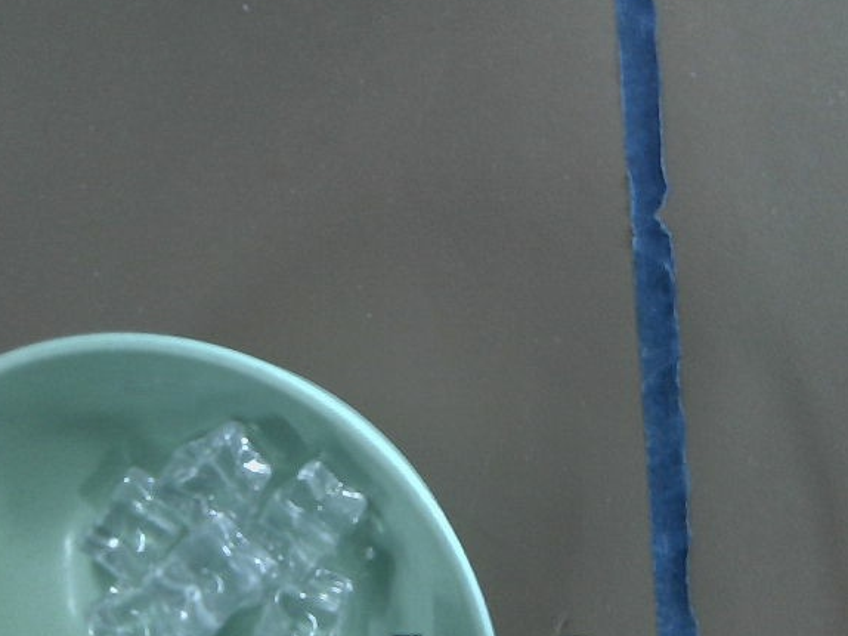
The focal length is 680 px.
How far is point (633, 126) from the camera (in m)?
0.168
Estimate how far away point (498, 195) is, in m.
0.171
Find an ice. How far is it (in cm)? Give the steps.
Position in the image: (141, 527)
Endpoints: (103, 566), (157, 500)
Apparent span = sqrt((157 - 103)^2 + (566 - 500)^2) = 85 px
Actual span ≈ 2.1 cm
Depth = focal length * actual span / apparent span = 680 * 2.1 / 85 = 16.8 cm
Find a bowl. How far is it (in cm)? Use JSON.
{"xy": [58, 413], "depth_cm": 14.2}
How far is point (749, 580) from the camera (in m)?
0.167
